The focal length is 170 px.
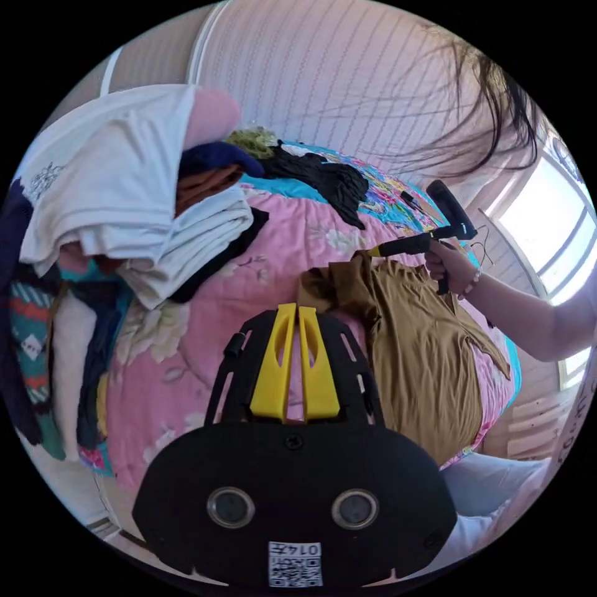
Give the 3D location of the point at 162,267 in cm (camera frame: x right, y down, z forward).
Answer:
(-21.4, -5.8, 21.8)

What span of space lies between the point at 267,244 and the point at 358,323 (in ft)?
0.867

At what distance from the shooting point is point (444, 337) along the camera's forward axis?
0.408m

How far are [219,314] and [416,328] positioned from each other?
462 mm

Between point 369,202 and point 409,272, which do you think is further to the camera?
point 369,202

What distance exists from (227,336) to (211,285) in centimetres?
11.0

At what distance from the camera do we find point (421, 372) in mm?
329

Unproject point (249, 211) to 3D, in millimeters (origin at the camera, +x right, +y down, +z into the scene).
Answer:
(-116, -211, 352)

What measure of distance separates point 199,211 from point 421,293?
60.5 centimetres

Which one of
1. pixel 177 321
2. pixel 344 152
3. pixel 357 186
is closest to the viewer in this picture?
pixel 177 321

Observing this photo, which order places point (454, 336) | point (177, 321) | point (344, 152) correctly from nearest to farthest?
point (177, 321)
point (454, 336)
point (344, 152)

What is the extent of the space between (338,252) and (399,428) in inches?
16.82

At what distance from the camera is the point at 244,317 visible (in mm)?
298

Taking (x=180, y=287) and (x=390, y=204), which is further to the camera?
(x=390, y=204)

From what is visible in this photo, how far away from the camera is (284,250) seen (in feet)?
1.283

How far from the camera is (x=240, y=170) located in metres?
0.242

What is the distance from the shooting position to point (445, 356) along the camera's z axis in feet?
1.212

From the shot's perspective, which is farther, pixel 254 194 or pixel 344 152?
pixel 344 152

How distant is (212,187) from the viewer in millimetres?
229

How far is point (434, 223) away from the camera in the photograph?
89.2 cm

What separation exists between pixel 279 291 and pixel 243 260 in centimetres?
10.3

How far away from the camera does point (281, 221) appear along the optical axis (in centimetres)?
44.2

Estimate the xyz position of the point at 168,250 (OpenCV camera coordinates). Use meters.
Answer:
(-0.211, -0.086, 0.224)
